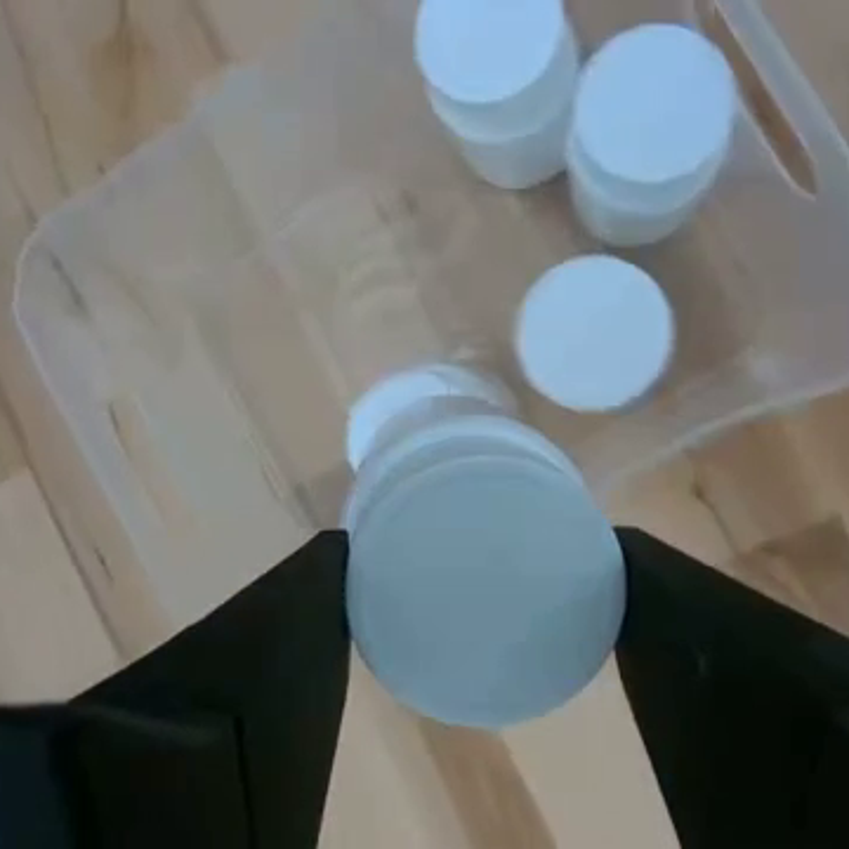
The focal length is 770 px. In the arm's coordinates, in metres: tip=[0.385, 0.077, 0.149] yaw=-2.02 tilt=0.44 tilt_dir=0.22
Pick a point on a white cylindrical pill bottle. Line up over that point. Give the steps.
White cylindrical pill bottle: pixel (479, 578)
Spot straight below the gripper: (488, 564)
Offset right in the picture ≈ 0.003 m
Offset up in the picture ≈ 0.001 m
Picture right, in the arm's axes = (cos(yaw), sin(yaw)) = (cos(-2.02), sin(-2.02)) = (-0.434, -0.901)
Picture up, in the arm's axes = (-sin(yaw), cos(yaw)) = (0.901, -0.434)
Move = offset right * picture right + offset up * picture up = 0.003 * (-0.434, -0.901) + 0.001 * (0.901, -0.434) = (0.000, -0.003) m
Goal = tip + move = (0.385, 0.077) + (0.000, -0.003) = (0.385, 0.074) m
Length of the move = sqrt(0.000^2 + (-0.003)^2) = 0.003 m
Lined up to begin with (within 0.02 m)? 0.003 < 0.02, so yes
